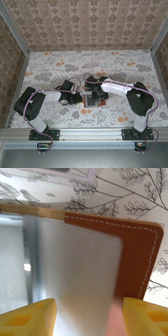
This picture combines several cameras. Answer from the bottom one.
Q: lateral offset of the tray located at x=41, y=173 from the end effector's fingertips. Left 3.0 cm
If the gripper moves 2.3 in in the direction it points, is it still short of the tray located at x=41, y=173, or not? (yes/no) No
